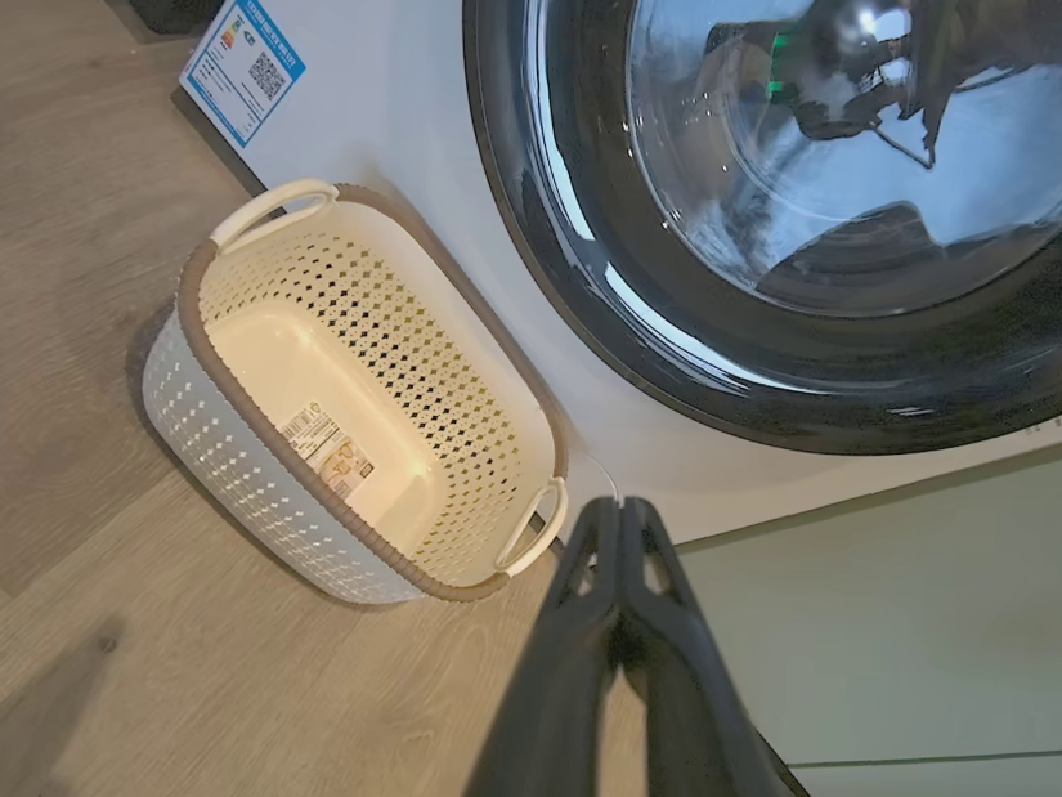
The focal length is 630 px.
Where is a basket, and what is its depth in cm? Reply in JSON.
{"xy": [346, 399], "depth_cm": 56.4}
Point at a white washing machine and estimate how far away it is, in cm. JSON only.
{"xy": [845, 286], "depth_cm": 43.3}
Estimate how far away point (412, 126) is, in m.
0.464
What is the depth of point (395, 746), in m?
0.502
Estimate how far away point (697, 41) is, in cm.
39.4
